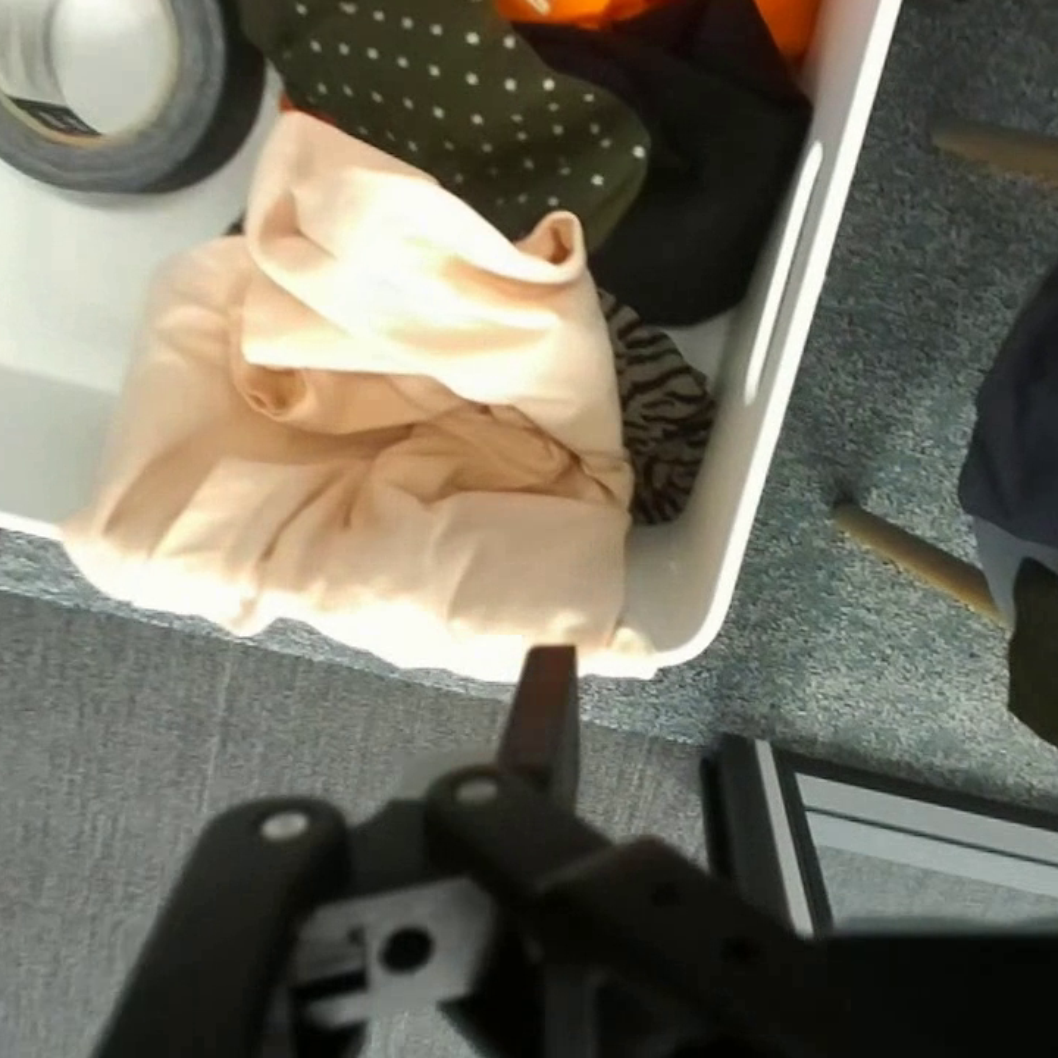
Would someone who claims the clothing at x=365, y=472 lies left of the image centre be mistaken? Format: JSON -> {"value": "no"}
Should a centred tool travel towards or away from the right side of the frame to grab the clothing at x=365, y=472? Format: JSON -> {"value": "away from"}
